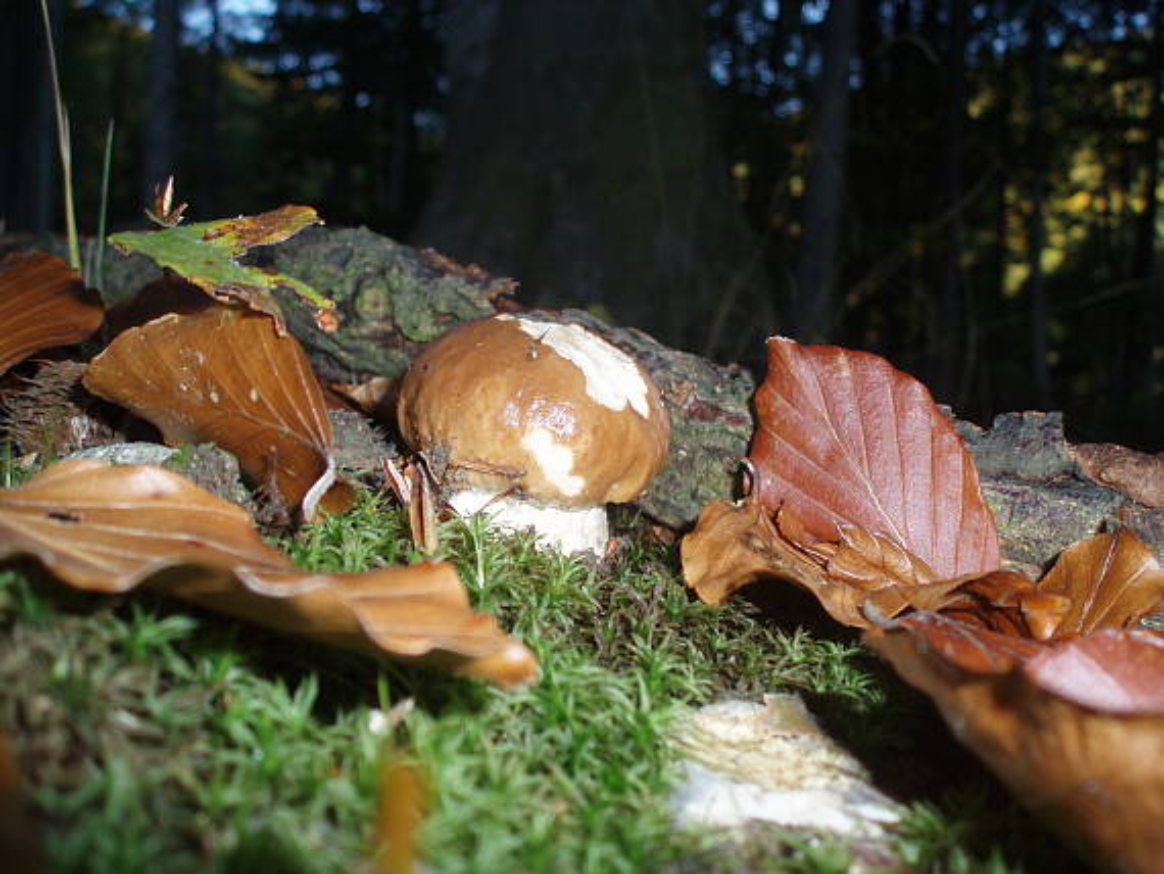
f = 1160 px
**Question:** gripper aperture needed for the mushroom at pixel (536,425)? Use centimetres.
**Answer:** Side to side, the width of the mushroom at pixel (536,425) is about 5.5 cm.

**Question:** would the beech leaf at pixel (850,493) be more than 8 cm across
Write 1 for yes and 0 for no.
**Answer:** 0

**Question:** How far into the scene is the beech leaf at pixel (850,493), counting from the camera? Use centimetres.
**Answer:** The camera's distance to the beech leaf at pixel (850,493) comes out to 24.8 cm.

